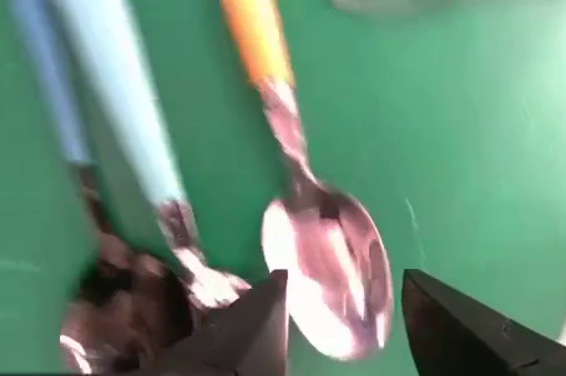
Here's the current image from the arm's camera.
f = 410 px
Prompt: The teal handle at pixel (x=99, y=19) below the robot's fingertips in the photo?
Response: No

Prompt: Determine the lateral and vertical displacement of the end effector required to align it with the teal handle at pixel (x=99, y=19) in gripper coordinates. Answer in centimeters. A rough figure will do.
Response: 8 centimeters left and 7 centimeters up

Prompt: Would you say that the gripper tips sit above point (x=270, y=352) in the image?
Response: Yes

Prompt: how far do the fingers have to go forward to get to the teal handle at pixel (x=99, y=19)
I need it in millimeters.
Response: Around 45 millimeters

